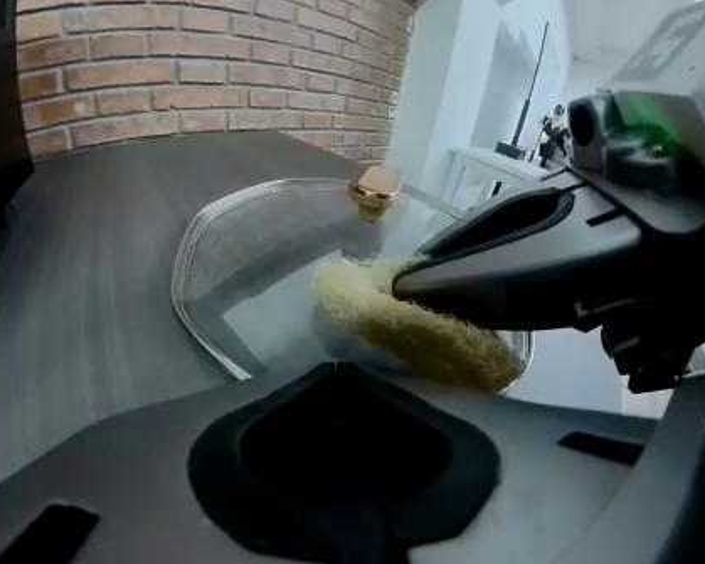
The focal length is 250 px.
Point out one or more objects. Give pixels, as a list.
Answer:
- sponge (409, 327)

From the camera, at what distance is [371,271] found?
0.433ft

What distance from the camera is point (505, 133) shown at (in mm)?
1590

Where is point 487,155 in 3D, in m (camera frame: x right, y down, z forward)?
(0.644, -0.567, 1.024)

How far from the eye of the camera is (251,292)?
165 millimetres

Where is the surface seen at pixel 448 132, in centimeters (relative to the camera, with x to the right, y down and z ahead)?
(42.7, -63.0, 94.2)

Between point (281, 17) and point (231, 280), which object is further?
point (281, 17)

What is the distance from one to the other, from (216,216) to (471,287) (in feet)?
0.759

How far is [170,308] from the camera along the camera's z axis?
141 mm

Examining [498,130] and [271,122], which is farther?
[498,130]

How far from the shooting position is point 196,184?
27.4 centimetres

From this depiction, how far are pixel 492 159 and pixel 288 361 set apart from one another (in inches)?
47.35

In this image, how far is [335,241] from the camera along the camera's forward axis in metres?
0.230

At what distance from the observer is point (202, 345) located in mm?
130

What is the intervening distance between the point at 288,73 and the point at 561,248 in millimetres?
764

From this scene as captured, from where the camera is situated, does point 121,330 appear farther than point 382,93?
No

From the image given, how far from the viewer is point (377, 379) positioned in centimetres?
10.2

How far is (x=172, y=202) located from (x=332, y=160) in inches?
12.13
